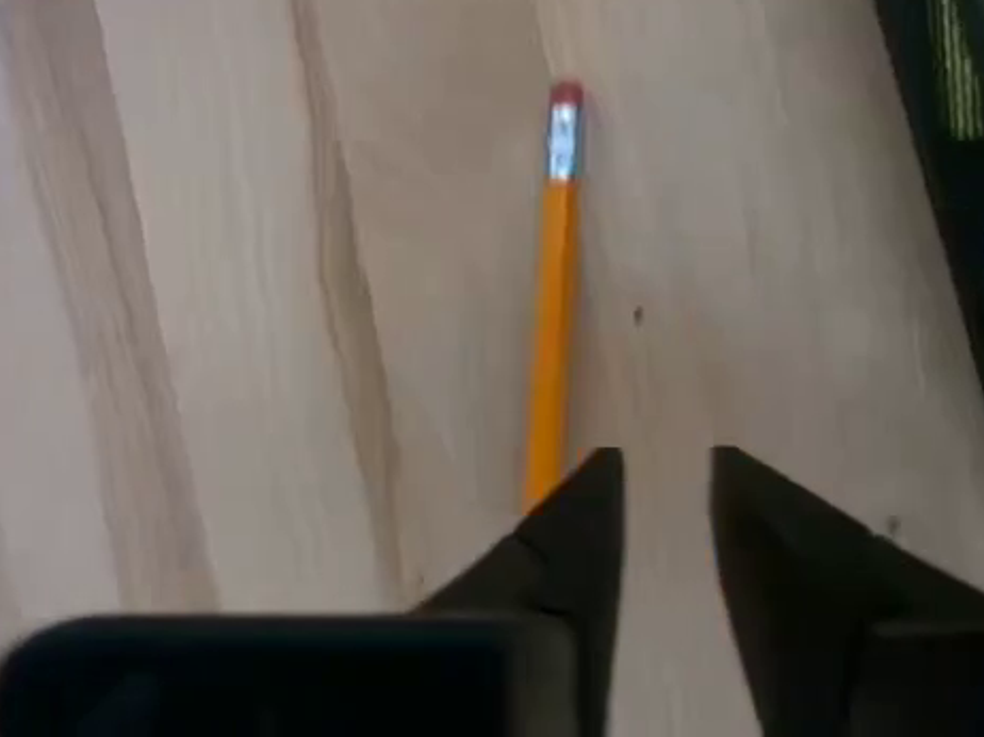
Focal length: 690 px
Q1. The pencil at pixel (559, 246) is how far from the camera? In millimetres, please.
A1. Close to 142mm.

Q2. The pencil at pixel (559, 246) sideways from the fingers: how far? In millimetres, please.
A2. I'd say 18mm to the left.

